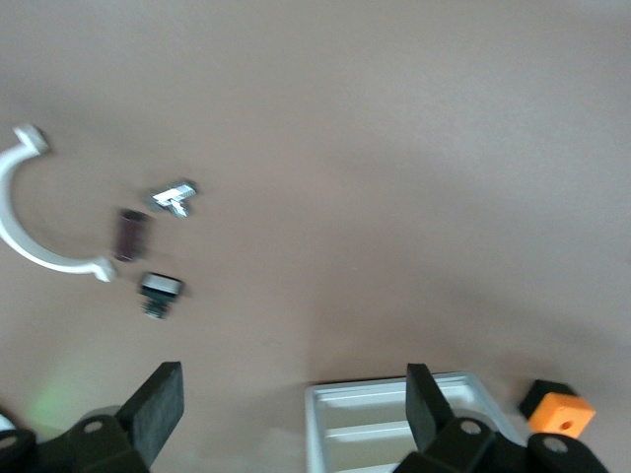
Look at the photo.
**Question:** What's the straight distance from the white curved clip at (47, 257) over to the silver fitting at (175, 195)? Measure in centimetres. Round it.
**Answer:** 19

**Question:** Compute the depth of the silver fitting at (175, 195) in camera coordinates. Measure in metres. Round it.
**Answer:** 0.47

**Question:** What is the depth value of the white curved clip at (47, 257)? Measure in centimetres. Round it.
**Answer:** 49

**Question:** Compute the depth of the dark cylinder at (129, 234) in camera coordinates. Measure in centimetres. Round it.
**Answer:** 48

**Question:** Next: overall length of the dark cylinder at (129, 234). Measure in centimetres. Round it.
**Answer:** 6

